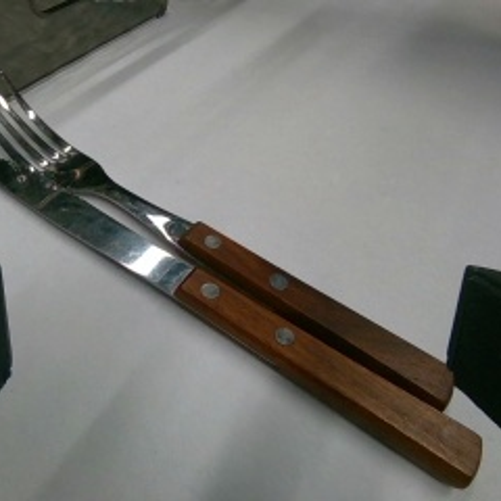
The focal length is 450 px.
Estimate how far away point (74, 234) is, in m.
0.162
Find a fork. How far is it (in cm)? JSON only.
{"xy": [44, 155], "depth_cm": 18.7}
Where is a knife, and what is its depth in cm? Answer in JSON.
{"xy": [410, 426], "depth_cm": 12.7}
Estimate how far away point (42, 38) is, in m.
0.208
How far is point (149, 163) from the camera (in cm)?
19.7
